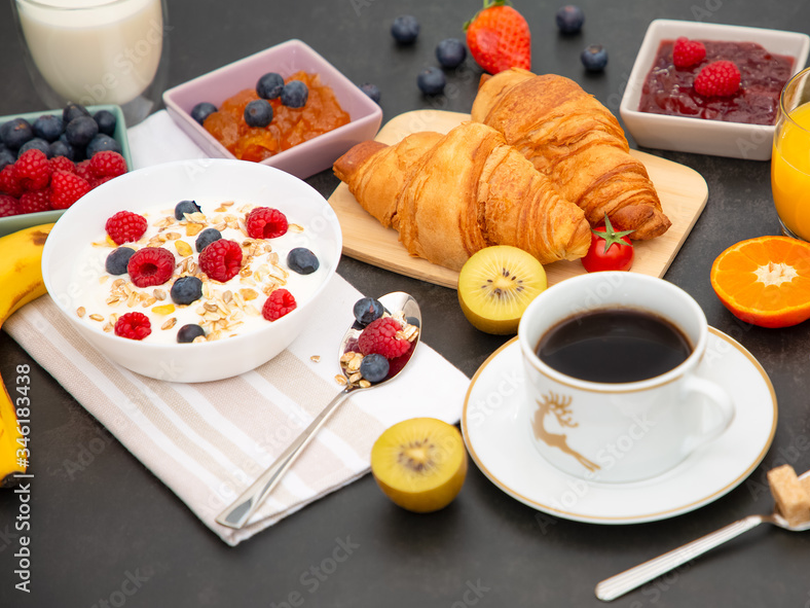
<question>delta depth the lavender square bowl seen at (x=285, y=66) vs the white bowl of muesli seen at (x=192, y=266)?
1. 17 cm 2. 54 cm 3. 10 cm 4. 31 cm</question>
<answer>1.</answer>
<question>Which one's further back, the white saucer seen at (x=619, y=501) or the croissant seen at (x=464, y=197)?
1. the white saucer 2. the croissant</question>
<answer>2.</answer>
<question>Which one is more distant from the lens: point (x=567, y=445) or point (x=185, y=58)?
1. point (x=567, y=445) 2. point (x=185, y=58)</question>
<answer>2.</answer>
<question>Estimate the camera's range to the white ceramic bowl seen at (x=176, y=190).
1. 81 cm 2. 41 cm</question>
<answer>1.</answer>
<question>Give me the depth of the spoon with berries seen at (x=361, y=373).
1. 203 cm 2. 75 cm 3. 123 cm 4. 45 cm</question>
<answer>2.</answer>
